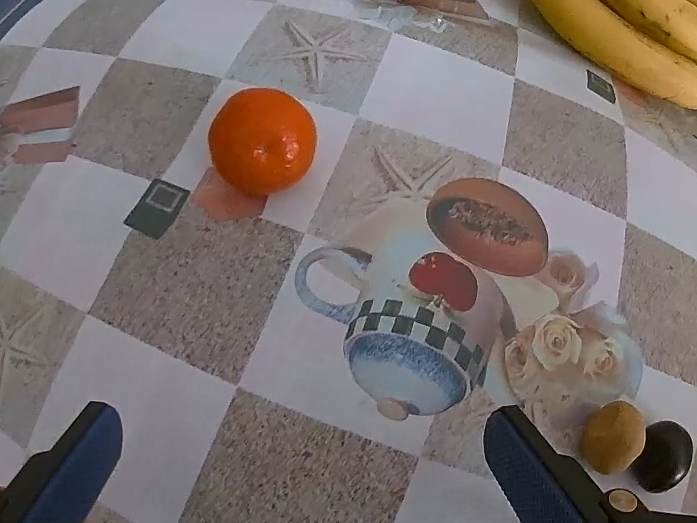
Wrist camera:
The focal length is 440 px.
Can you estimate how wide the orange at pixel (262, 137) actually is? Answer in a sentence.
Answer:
The physical width of the orange at pixel (262, 137) comes out to 3.9 cm.
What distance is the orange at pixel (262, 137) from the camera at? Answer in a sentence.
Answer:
Along the camera's viewing axis, the orange at pixel (262, 137) is 14.5 cm out.
